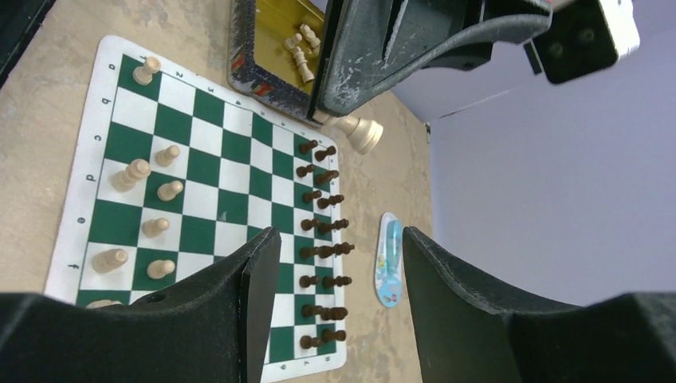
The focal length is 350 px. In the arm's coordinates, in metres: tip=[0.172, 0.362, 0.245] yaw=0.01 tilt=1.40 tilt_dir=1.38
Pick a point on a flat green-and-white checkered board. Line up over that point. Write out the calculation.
Flat green-and-white checkered board: at (199, 183)
Spot straight below the gripper: (130, 288)
Gap right in the picture ≈ 0.042 m
Gap up in the picture ≈ 0.113 m
Picture right, in the arm's axes = (cos(yaw), sin(yaw)) = (cos(0.01), sin(0.01)) = (1.000, 0.010)
Picture up, in the arm's axes = (-sin(yaw), cos(yaw)) = (-0.010, 1.000)
Move = gap right × picture right + gap up × picture up = 0.042 × (1.000, 0.010) + 0.113 × (-0.010, 1.000) = (0.041, 0.113) m
Goal = tip + move = (0.172, 0.362) + (0.041, 0.113) = (0.213, 0.475) m
Distance to move = √(0.041² + 0.113²) = 0.120 m
Already lined up (within 0.02 m)? 0.120 ≥ 0.02, so no
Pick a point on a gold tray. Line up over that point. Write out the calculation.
Gold tray: at (263, 32)
Spot straight below the gripper: (130, 288)
Gap right in the picture ≈ 0.089 m
Gap up in the picture ≈ 0.366 m
Picture right, in the arm's axes = (cos(yaw), sin(yaw)) = (cos(0.01), sin(0.01)) = (1.000, 0.010)
Picture up, in the arm's axes = (-sin(yaw), cos(yaw)) = (-0.010, 1.000)
Move = gap right × picture right + gap up × picture up = 0.089 × (1.000, 0.010) + 0.366 × (-0.010, 1.000) = (0.085, 0.367) m
Goal = tip + move = (0.172, 0.362) + (0.085, 0.367) = (0.257, 0.729) m
Distance to move = √(0.085² + 0.367²) = 0.377 m
Already lined up (within 0.02 m)? 0.377 ≥ 0.02, so no
